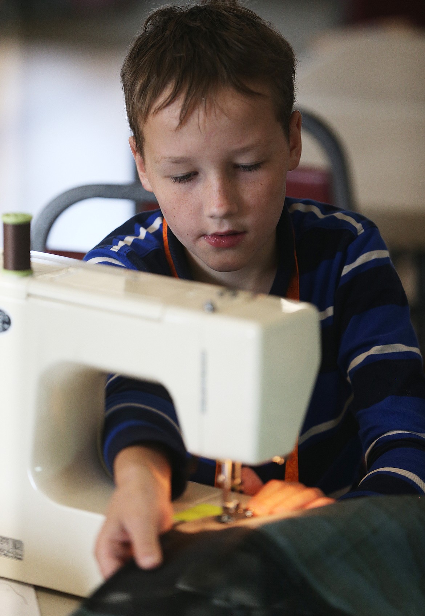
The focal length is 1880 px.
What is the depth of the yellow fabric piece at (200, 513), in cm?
151.0
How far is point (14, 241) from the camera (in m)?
1.500
